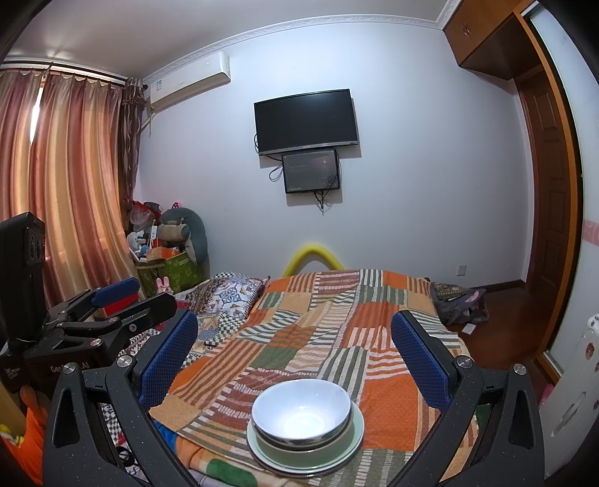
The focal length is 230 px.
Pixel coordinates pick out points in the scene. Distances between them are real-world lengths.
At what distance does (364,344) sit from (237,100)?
184.9cm

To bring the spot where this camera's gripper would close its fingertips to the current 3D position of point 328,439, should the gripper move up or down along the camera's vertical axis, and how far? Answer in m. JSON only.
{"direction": "down", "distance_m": 0.207}

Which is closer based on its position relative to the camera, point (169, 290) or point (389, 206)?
point (169, 290)

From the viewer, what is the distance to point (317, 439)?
0.698 ft

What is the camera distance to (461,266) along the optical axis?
153.3 cm

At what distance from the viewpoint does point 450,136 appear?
130.1 centimetres

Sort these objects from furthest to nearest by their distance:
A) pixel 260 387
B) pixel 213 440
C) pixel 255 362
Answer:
pixel 255 362 → pixel 260 387 → pixel 213 440

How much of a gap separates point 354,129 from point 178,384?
1647mm

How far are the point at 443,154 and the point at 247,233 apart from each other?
1.647 m

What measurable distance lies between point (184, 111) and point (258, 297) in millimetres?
1754

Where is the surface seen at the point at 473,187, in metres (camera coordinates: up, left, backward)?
(0.479, -1.399, -1.358)

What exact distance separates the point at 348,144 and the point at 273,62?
3.072ft

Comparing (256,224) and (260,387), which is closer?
(260,387)

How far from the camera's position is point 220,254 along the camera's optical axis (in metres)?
1.886

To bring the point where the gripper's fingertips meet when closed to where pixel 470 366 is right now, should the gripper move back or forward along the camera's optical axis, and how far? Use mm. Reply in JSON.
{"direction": "back", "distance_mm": 66}

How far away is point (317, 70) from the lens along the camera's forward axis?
136.7 centimetres

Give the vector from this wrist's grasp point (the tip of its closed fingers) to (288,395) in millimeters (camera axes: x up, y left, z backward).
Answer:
(-199, 9, -190)

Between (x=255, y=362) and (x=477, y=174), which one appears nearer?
(x=255, y=362)

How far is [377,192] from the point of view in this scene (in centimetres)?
153.4

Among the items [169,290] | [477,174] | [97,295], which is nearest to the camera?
[97,295]

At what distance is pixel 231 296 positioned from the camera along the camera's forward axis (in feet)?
3.189

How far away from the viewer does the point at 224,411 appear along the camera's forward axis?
0.372 metres

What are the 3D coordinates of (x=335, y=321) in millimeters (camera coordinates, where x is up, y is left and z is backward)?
(-225, -129, -686)

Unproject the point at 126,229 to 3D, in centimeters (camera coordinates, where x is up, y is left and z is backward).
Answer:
(17.2, 150.5, -169.1)

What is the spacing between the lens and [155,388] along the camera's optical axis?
0.071 m

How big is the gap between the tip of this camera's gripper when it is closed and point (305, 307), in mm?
783

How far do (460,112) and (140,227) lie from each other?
111.67 inches
